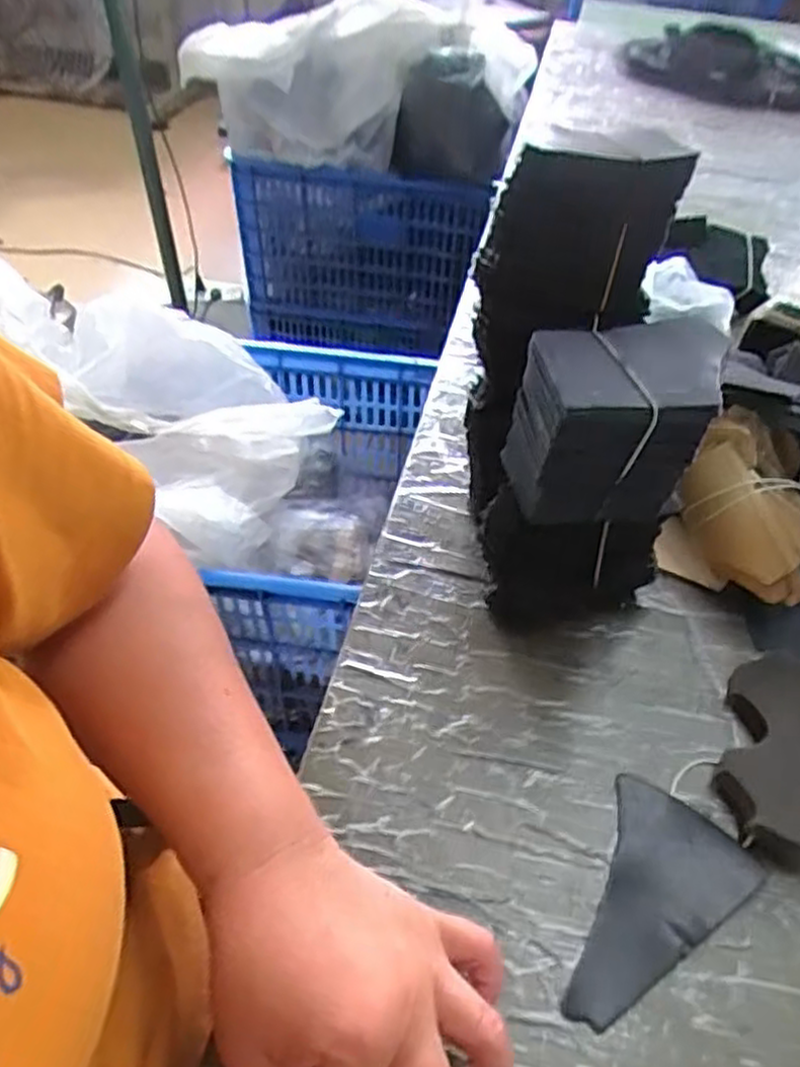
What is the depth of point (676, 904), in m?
0.38
